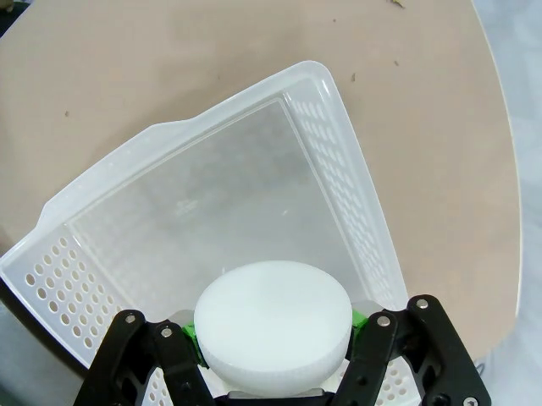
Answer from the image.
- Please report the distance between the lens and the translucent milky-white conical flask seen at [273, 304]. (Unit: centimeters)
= 10.6
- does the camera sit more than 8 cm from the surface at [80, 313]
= Yes
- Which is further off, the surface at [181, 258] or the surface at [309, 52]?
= surface at [181, 258]
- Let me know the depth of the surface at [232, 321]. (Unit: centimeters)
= 10.1
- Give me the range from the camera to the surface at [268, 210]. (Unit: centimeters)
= 21.6
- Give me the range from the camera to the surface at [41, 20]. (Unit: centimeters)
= 13.9
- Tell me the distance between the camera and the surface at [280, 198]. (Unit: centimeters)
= 21.3
